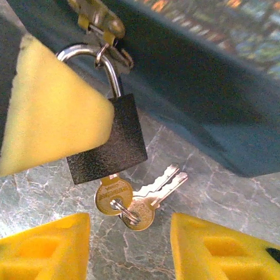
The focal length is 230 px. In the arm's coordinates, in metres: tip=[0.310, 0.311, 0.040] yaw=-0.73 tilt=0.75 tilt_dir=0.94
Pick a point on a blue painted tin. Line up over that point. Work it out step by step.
Blue painted tin: at (215, 99)
Where the gripper would land: (133, 221)
Gap right in the picture: about 0.029 m
Gap up in the picture: about 0.038 m
Picture right, in the arm's axes = (cos(yaw), sin(yaw)) = (cos(-0.73), sin(-0.73)) = (0.745, -0.667)
Picture up, in the arm's axes = (-sin(yaw), cos(yaw)) = (0.667, 0.745)
Move = gap right * picture right + gap up * picture up = 0.029 * (0.745, -0.667) + 0.038 * (0.667, 0.745) = (0.047, 0.009) m
Goal = tip + move = (0.310, 0.311) + (0.047, 0.009) = (0.357, 0.320) m
Distance to move = sqrt(0.047^2 + 0.009^2) = 0.048 m
Lined up to begin with (within 0.02 m)? 0.048 >= 0.02, so no
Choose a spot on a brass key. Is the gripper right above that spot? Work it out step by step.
Brass key: at (113, 195)
Where the gripper would land: (133, 221)
Gap right in the picture: about -0.009 m
Gap up in the picture: about 0.011 m
Picture right, in the arm's axes = (cos(yaw), sin(yaw)) = (cos(-0.73), sin(-0.73)) = (0.745, -0.667)
Picture up, in the arm's axes = (-sin(yaw), cos(yaw)) = (0.667, 0.745)
Move = gap right * picture right + gap up * picture up = -0.009 * (0.745, -0.667) + 0.011 * (0.667, 0.745) = (0.001, 0.014) m
Goal = tip + move = (0.310, 0.311) + (0.001, 0.014) = (0.311, 0.325) m
Distance to move = sqrt(0.001^2 + 0.014^2) = 0.014 m
Lined up (within 0.02 m)? 0.014 < 0.02, so yes
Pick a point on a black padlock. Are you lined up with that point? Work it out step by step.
Black padlock: at (116, 140)
Where the gripper would land: (133, 221)
Gap right in the picture: about -0.005 m
Gap up in the picture: about 0.031 m
Picture right, in the arm's axes = (cos(yaw), sin(yaw)) = (cos(-0.73), sin(-0.73)) = (0.745, -0.667)
Picture up, in the arm's axes = (-sin(yaw), cos(yaw)) = (0.667, 0.745)
Move = gap right * picture right + gap up * picture up = -0.005 * (0.745, -0.667) + 0.031 * (0.667, 0.745) = (0.017, 0.026) m
Goal = tip + move = (0.310, 0.311) + (0.017, 0.026) = (0.327, 0.337) m
Distance to move = sqrt(0.017^2 + 0.026^2) = 0.031 m
Lined up (within 0.02 m)? 0.031 >= 0.02, so no
